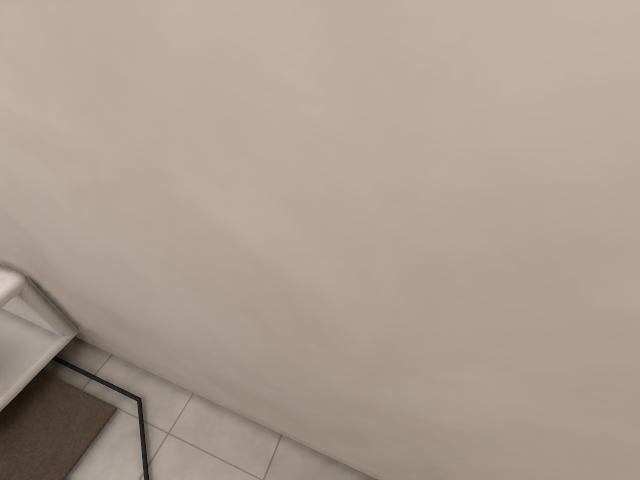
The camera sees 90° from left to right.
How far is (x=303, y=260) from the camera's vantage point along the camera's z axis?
16.60 inches

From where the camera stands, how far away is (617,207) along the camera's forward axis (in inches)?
9.44

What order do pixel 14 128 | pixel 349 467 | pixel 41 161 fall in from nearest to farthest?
pixel 14 128, pixel 41 161, pixel 349 467

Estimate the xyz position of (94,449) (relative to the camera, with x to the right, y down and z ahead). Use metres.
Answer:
(-0.775, 0.720, 1.100)

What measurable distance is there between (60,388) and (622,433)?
1.587m

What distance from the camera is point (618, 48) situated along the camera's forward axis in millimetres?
182

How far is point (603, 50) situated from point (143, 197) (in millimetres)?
496

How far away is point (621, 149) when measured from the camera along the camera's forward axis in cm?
21.4

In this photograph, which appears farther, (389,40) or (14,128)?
(14,128)

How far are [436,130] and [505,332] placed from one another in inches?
10.49

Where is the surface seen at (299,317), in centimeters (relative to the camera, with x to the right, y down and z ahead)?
(-3.4, 12.9, 53.2)

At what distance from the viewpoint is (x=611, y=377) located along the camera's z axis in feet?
1.202

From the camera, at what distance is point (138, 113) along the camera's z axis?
0.347m

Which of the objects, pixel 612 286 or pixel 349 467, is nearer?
pixel 612 286

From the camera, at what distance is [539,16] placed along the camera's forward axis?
184 millimetres

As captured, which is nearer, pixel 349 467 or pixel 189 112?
pixel 189 112

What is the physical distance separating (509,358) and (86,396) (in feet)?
4.622

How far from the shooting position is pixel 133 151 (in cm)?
39.3

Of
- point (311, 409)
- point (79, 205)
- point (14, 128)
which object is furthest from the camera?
point (311, 409)

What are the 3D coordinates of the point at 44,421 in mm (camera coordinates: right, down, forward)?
(-957, 630, 1112)

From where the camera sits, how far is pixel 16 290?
920mm

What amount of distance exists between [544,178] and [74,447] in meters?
1.497

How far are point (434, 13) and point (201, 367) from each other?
1019 mm
